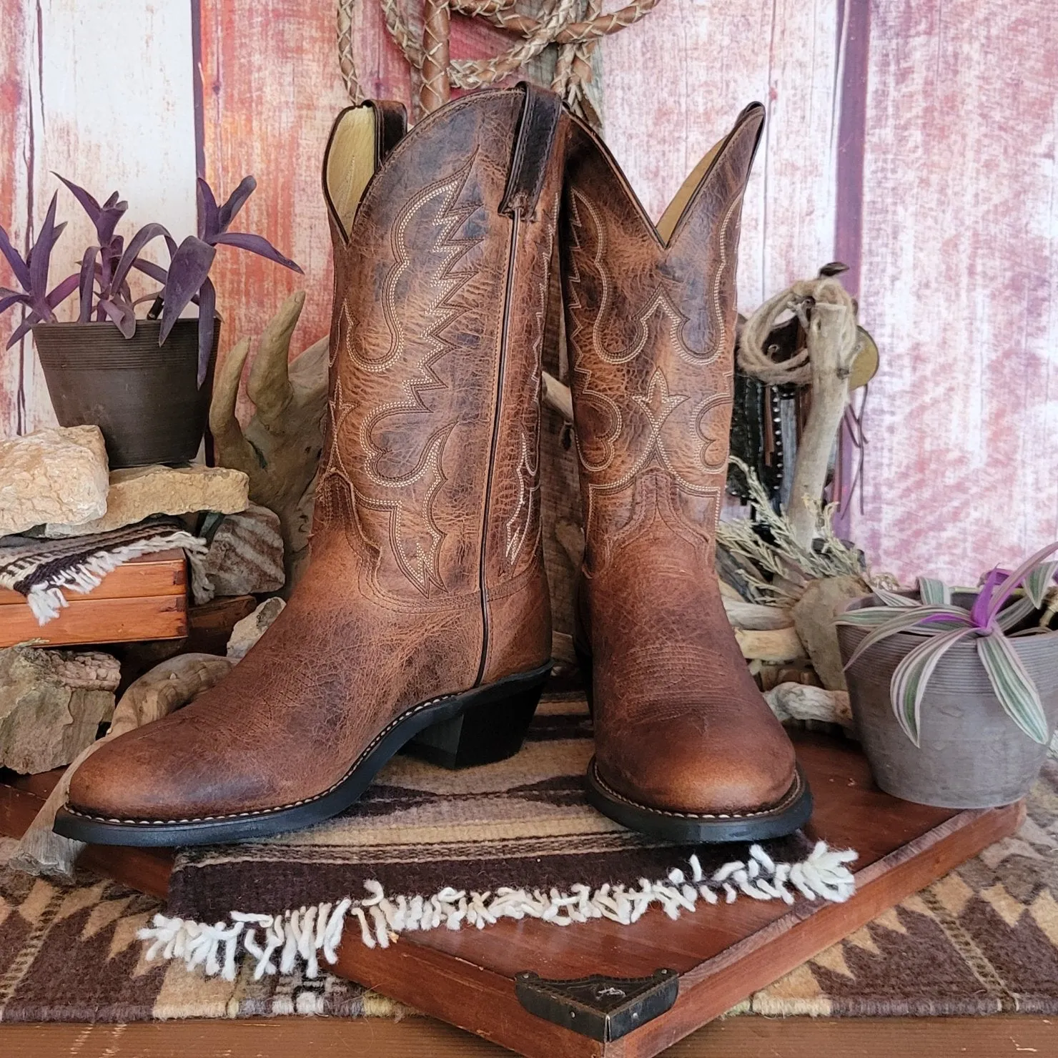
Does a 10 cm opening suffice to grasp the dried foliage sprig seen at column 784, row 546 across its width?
Yes
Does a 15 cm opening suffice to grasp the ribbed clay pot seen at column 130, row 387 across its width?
Yes
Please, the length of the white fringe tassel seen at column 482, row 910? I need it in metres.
0.275 m
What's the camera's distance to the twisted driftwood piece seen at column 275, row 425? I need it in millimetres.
974 mm
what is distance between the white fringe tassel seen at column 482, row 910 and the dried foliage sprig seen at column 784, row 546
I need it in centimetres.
37.3 cm
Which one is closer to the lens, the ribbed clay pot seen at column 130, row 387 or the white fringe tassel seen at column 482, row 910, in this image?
The white fringe tassel
